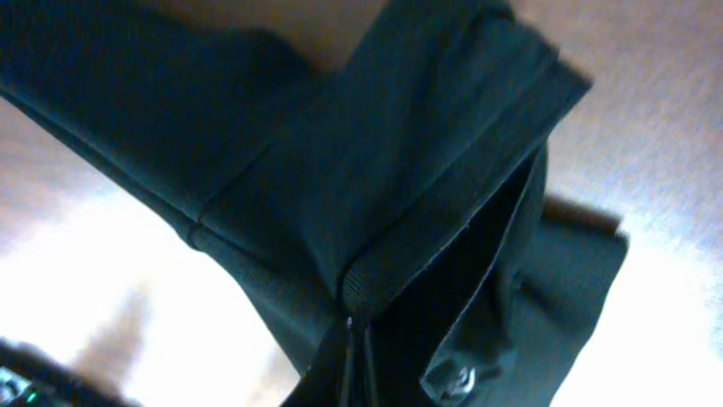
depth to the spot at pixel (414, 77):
20.0 cm
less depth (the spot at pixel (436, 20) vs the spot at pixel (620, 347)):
The spot at pixel (436, 20)
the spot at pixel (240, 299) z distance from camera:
33.2 cm
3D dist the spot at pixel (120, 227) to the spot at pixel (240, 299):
14.4 cm
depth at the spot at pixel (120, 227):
35.8 cm
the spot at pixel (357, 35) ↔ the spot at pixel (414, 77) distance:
4.7 cm
